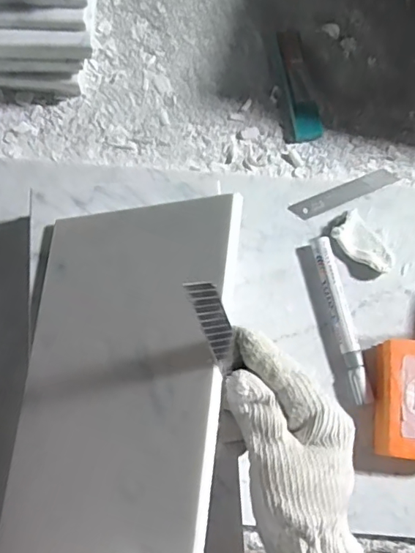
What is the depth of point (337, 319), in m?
0.413
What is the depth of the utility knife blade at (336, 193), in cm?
45.7
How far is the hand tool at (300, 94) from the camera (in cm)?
48.0
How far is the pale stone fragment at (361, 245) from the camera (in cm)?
43.7
